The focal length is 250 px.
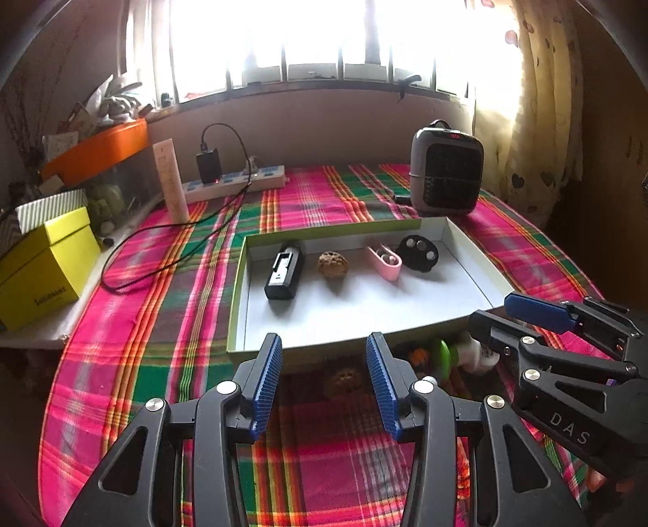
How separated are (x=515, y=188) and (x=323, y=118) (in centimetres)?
62.8

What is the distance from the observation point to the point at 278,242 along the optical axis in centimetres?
26.7

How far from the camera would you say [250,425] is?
0.219ft

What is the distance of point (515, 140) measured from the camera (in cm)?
51.7

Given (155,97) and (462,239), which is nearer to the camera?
(462,239)

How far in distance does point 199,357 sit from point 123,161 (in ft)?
1.592

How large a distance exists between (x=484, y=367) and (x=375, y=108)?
0.625 metres

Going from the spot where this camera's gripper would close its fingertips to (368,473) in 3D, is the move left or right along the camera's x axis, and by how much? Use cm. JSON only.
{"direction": "right", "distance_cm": 2.8}

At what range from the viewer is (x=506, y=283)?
188 mm

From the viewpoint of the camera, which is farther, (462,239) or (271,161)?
(271,161)

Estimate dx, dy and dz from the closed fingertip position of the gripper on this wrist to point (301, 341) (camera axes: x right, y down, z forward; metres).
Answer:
(-0.018, 0.018, 0.065)

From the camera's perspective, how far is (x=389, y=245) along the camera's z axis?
0.289 m

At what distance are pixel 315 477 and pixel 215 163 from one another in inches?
20.31

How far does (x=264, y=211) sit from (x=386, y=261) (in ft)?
0.702

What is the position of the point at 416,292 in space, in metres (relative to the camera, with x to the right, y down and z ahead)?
(0.090, 0.016, 0.232)

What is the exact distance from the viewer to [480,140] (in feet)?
1.866

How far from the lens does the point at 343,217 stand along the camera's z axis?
34.9 cm

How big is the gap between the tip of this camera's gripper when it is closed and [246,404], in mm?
64

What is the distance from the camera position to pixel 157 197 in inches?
19.91

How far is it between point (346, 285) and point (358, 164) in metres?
0.436

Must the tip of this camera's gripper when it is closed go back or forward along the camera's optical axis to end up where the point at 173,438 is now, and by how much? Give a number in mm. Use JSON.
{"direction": "back", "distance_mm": 71}

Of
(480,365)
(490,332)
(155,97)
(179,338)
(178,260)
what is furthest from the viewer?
(155,97)

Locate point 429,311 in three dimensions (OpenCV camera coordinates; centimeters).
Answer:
(9.7, 3.3, 21.4)

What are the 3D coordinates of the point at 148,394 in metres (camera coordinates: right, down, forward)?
(-0.146, 0.099, 0.153)

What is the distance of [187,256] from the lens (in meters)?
0.294

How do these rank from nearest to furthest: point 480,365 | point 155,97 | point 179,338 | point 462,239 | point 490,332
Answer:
point 490,332 → point 480,365 → point 179,338 → point 462,239 → point 155,97
